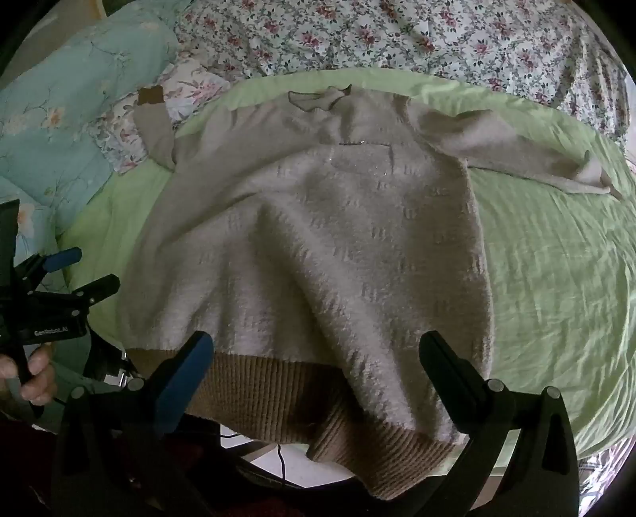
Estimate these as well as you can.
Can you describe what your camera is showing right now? A beige knitted sweater with brown ribbing along its bottom is spread out on a light green sheet, with floral fabrics around it. Dark gripper jaws reach in from the bottom of the view, and at the left a person's fingers are holding another black device.
Tell me the distance from the viewpoint to point (212, 221). Maybe 0.248 m.
Less than 0.1 m between the lens and the hem @ (278, 390)? No
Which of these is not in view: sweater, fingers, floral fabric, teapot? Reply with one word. Teapot
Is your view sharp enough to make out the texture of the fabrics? Yes, fairly sharp
